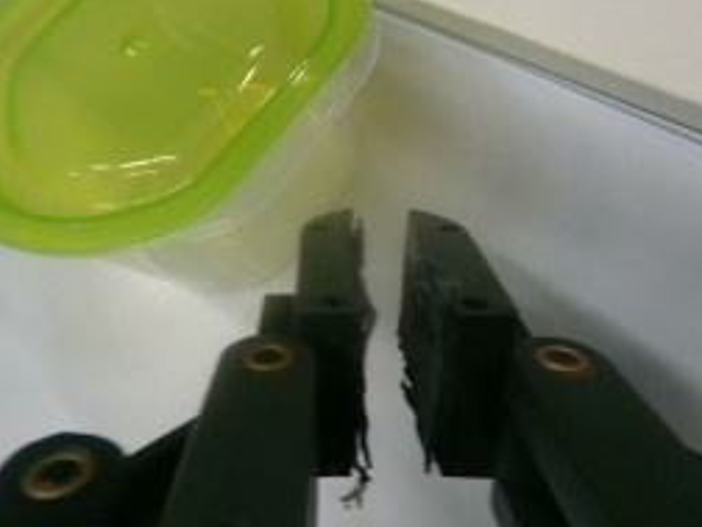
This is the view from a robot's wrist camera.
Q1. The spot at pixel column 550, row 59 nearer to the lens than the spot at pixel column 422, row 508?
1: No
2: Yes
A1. 1: No

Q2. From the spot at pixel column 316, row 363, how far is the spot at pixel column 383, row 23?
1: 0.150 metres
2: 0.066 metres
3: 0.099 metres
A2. 1: 0.150 metres

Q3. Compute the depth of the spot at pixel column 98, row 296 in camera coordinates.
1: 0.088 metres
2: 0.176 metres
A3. 2: 0.176 metres

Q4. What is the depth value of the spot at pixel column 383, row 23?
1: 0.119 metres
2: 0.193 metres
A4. 2: 0.193 metres

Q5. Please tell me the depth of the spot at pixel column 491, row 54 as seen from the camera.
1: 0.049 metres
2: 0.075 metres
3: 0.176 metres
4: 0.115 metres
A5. 3: 0.176 metres

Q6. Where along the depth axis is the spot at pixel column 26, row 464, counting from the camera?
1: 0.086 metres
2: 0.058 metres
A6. 2: 0.058 metres

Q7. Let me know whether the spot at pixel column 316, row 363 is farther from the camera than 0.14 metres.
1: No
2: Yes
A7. 1: No

